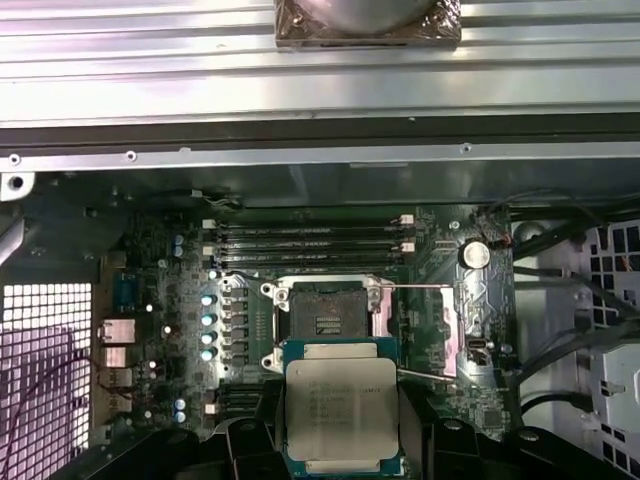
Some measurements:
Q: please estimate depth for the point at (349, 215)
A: Depth: 30.9 centimetres.
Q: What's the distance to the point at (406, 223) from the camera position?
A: 29.5 centimetres or so.
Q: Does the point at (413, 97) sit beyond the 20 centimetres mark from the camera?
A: Yep.
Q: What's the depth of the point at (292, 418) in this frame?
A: About 15.5 centimetres from the camera.
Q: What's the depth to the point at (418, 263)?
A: It's roughly 30.6 centimetres from the lens.
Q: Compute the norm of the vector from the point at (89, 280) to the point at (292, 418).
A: That's roughly 19.3 centimetres.
